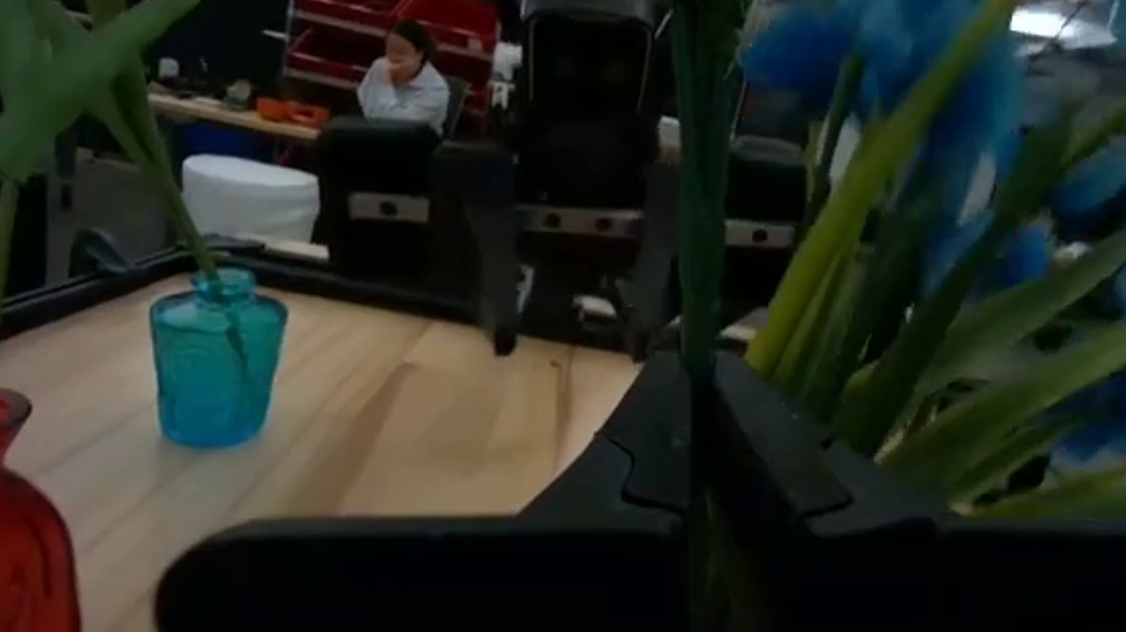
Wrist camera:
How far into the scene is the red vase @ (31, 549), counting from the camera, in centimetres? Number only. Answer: 21.3
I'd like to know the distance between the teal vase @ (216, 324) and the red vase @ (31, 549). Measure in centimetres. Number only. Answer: 17.7
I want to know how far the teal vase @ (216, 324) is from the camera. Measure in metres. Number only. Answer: 0.373
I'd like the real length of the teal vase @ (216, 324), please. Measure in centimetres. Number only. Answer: 10.2
